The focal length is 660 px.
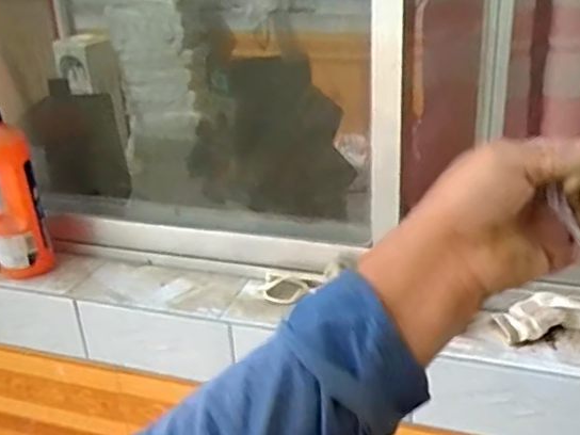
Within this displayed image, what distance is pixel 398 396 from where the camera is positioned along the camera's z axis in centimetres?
36.1

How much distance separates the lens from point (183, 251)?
1031 mm

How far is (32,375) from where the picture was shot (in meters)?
1.08

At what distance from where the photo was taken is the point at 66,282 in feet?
3.43

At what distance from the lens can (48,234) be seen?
109.8 centimetres

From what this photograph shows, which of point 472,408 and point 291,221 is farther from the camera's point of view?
point 291,221

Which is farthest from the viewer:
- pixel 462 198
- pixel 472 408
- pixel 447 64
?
pixel 447 64

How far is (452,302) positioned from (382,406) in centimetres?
6.9

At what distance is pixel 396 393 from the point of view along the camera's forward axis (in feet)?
1.17

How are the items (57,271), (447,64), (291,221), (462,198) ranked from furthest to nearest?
(447,64) > (57,271) > (291,221) > (462,198)

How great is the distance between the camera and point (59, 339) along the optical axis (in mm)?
1027

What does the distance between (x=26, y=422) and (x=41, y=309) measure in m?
0.24

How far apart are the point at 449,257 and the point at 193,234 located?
2.293 feet

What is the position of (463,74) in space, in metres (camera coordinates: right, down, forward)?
(0.338, -0.280, 1.273)

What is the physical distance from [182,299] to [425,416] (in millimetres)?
379

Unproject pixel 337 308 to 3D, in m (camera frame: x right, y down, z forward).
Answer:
(0.026, 0.050, 0.361)

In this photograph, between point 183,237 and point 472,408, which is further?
point 183,237

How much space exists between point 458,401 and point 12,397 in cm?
74.5

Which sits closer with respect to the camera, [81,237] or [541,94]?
[541,94]

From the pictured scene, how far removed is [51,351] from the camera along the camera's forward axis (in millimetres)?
1039

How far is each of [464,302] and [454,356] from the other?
0.46 metres

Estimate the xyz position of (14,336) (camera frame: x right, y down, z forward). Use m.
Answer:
(-0.441, 0.190, 1.064)

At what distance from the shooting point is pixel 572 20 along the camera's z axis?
2.655 feet
